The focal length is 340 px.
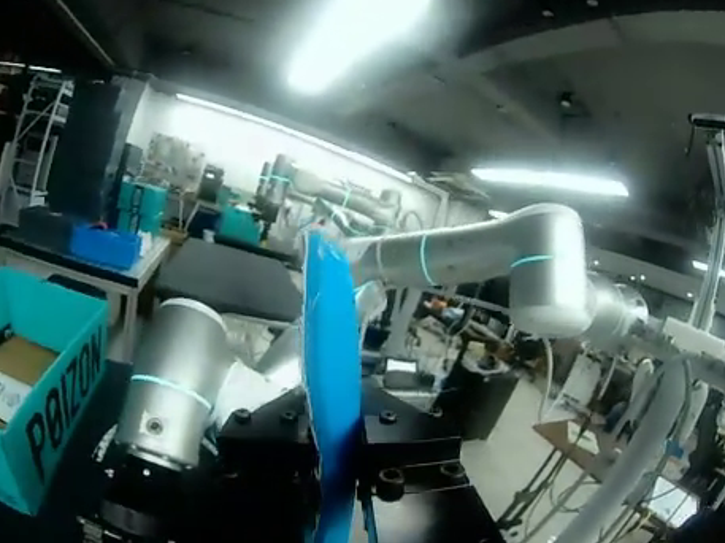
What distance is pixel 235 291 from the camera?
4.318 feet

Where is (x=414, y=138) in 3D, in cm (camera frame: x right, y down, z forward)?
(88.9, -218.3, 520.7)

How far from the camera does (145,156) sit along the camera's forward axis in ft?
14.37

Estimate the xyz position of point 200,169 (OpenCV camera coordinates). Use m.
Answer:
(-2.594, -1.649, 4.776)

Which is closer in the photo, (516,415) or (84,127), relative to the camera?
(84,127)

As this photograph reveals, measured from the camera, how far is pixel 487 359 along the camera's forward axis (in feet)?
6.85

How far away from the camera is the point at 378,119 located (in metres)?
4.98

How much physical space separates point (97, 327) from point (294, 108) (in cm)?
508.1

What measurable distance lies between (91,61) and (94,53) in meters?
0.43

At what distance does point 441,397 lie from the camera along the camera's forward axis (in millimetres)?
2112

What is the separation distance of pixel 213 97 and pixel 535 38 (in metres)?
4.46

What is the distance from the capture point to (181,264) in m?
1.39

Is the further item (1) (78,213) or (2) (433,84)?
(2) (433,84)

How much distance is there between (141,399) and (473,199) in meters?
5.90

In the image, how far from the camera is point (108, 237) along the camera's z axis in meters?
1.05

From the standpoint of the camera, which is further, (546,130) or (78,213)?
(546,130)

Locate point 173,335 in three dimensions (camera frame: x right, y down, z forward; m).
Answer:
(-0.199, 0.070, 0.311)

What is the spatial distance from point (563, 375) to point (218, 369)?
4.38 metres

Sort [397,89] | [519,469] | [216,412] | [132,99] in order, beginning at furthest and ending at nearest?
[132,99], [397,89], [519,469], [216,412]

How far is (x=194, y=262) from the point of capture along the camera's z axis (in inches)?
58.40

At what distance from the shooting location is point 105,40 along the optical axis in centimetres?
248.1

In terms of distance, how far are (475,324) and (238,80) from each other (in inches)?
186.03

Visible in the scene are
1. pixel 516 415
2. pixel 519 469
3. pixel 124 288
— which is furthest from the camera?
pixel 516 415
